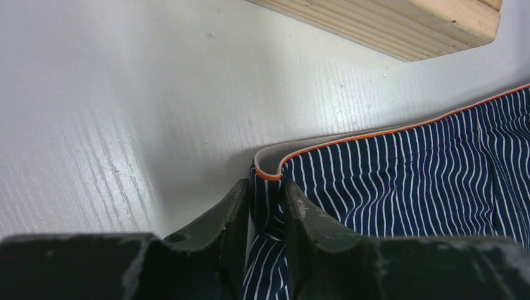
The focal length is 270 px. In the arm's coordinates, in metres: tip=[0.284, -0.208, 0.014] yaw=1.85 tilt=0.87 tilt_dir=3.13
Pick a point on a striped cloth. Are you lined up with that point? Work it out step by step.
Striped cloth: at (429, 178)
Going straight down, the gripper lands at: (265, 184)
Error right in the picture ≈ 0.129 m
Error up in the picture ≈ -0.005 m (measured in the arm's xy plane; from this camera angle, the point appears above the landing spot)
Picture right, in the arm's axes = (cos(yaw), sin(yaw)) = (cos(1.85), sin(1.85)) = (-0.276, 0.961)
Picture up, in the arm's axes = (-sin(yaw), cos(yaw)) = (-0.961, -0.276)
Move = error right · picture right + error up · picture up = 0.129 · (-0.276, 0.961) + (-0.005) · (-0.961, -0.276) = (-0.031, 0.125) m
New position = tip + move = (0.284, -0.208) + (-0.031, 0.125) = (0.253, -0.083) m
Length of the move = √((-0.031)² + 0.125²) = 0.129 m
Lined up (within 0.02 m)? 0.129 ≥ 0.02, so no
